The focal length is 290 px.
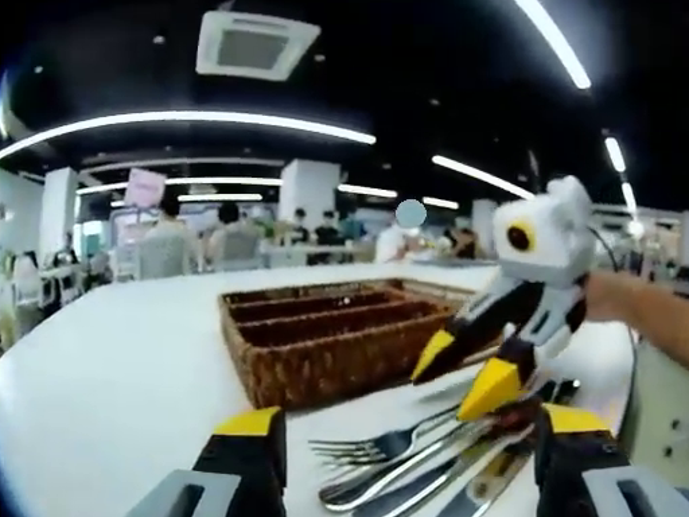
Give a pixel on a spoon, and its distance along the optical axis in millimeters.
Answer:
[350, 489], 115 millimeters

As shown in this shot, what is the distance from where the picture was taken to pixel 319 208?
4443 millimetres

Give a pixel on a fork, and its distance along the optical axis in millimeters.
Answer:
(368, 444), 154 millimeters

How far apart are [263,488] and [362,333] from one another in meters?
0.172

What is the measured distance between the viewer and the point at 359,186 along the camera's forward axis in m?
4.617

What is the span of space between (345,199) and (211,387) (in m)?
4.502

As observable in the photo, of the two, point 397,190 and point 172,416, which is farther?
point 397,190

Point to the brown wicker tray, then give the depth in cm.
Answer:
(303, 364), 20.0 cm

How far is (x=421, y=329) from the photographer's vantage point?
0.259 metres

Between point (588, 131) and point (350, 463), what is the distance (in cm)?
416.3

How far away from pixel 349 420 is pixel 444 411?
0.242 ft

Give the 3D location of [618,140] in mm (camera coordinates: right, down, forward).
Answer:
(3434, -1767, 2203)

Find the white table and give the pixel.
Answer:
(115, 391)

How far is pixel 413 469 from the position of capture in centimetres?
12.7

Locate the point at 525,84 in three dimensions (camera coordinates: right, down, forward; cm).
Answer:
(171.6, -189.7, 210.2)

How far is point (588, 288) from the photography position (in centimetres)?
17.5

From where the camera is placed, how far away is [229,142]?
13.901 ft

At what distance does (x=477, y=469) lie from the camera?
118mm

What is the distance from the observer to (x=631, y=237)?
3007 mm

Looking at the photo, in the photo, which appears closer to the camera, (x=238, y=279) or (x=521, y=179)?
(x=238, y=279)

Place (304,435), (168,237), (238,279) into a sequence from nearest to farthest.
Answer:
(304,435) < (238,279) < (168,237)
